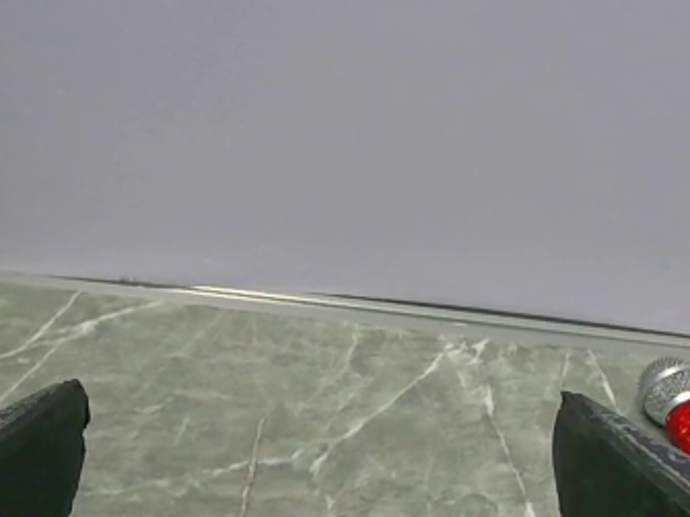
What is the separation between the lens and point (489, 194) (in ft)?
2.08

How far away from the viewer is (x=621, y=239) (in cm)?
64.9

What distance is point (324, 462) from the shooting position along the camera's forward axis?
0.53 meters

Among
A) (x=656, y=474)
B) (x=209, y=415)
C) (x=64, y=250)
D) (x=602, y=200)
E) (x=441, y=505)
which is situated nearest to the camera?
(x=656, y=474)

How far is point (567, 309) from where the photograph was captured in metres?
0.69

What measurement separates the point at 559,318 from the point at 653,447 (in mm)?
606

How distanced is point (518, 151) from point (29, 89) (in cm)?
36.7

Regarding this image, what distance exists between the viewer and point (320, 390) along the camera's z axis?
1.927 ft

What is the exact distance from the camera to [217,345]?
0.62 m

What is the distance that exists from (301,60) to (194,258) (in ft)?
0.65

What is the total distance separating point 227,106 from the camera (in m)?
0.61

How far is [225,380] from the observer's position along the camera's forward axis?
1.922 feet

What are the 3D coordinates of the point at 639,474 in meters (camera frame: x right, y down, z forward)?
(0.038, 0.028, 0.102)

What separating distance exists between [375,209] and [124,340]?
220 millimetres

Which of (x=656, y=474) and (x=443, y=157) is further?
(x=443, y=157)

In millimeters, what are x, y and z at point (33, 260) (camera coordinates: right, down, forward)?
(-265, 2, 689)

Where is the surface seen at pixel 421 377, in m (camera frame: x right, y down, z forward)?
(0.058, 0.091, 0.609)

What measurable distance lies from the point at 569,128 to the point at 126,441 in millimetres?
385

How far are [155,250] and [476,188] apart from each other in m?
0.27

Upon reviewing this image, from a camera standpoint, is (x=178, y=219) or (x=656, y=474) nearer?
(x=656, y=474)

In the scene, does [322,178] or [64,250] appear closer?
[322,178]

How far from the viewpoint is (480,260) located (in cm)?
67.0

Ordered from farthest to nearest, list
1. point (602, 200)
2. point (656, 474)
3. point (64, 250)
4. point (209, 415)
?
point (64, 250), point (602, 200), point (209, 415), point (656, 474)
